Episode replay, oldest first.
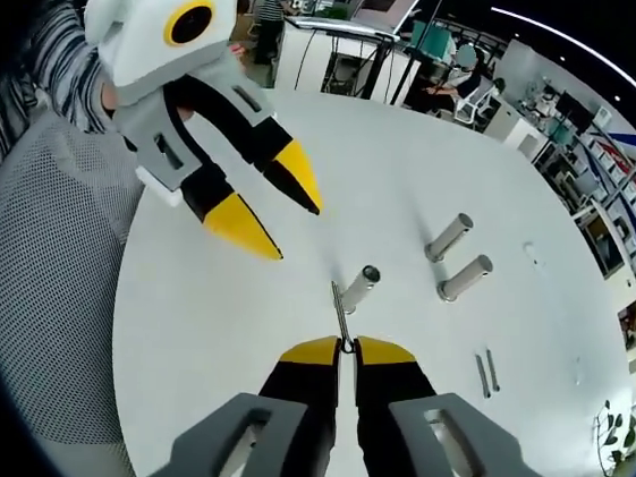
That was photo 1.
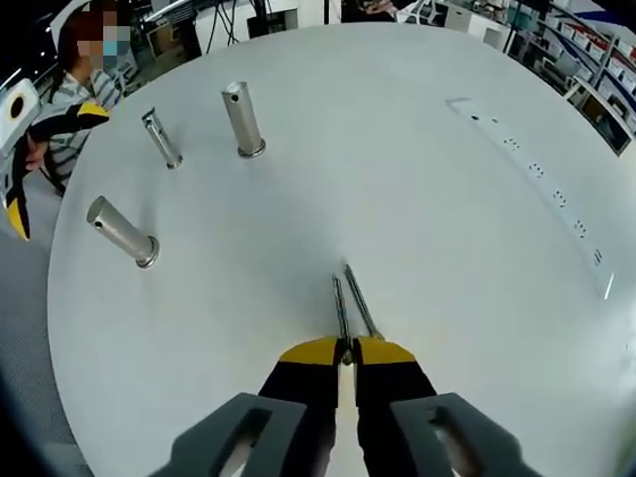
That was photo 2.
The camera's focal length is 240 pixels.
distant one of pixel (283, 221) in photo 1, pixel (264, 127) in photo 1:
Pixel (283, 221) in photo 1.
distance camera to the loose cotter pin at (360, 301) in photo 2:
5.2 inches.
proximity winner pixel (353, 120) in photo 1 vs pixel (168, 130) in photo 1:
Pixel (168, 130) in photo 1.
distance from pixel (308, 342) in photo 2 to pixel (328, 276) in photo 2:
1.9 inches.
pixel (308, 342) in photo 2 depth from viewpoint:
4.1 inches.
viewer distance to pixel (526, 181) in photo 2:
6.6 inches.
